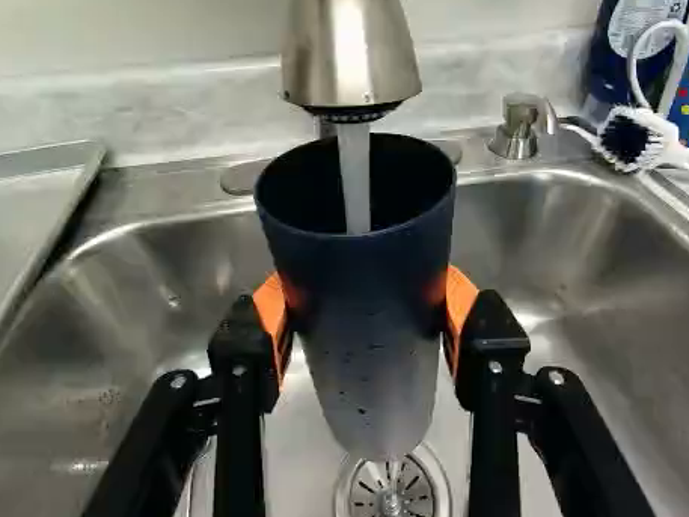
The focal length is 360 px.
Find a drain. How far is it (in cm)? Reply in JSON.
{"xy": [391, 508], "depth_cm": 34.2}
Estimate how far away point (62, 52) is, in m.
0.368
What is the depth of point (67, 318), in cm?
29.4
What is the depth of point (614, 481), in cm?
8.8
